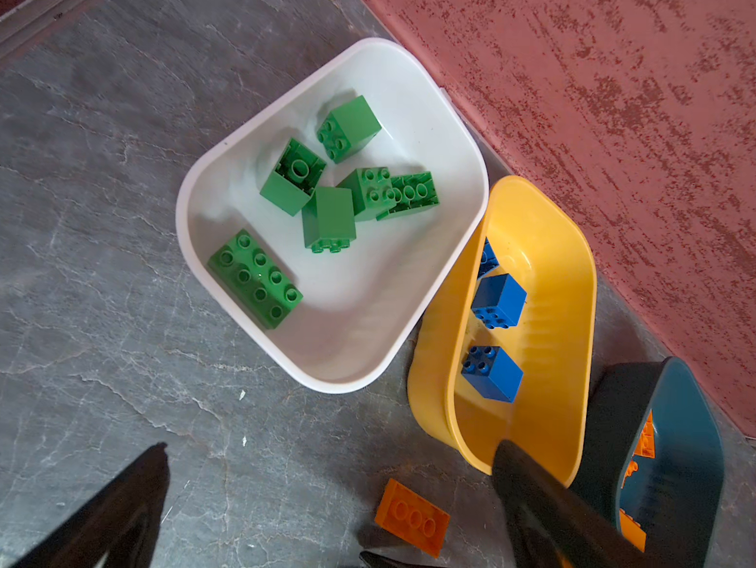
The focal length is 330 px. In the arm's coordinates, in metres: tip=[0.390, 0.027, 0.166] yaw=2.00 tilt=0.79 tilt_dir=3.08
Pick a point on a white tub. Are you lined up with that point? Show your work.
White tub: at (323, 383)
Where the gripper would land if lowered straight down: (231, 396)
Gap right in the image ≈ 0.041 m
Gap up in the image ≈ 0.012 m
Image right, in the arm's axes = (cos(yaw), sin(yaw)) = (cos(2.00), sin(2.00)) = (-0.416, 0.909)
Image up, in the arm's axes = (-sin(yaw), cos(yaw)) = (-0.909, -0.416)
Move = gap right · image right + gap up · image up = 0.041 · (-0.416, 0.909) + 0.012 · (-0.909, -0.416) = (-0.028, 0.032) m
New position = tip + move = (0.390, 0.027) + (-0.028, 0.032) = (0.362, 0.059) m
Length of the move = √((-0.028)² + 0.032²) = 0.043 m
Lined up (within 0.02 m)? 0.043 ≥ 0.02, so no
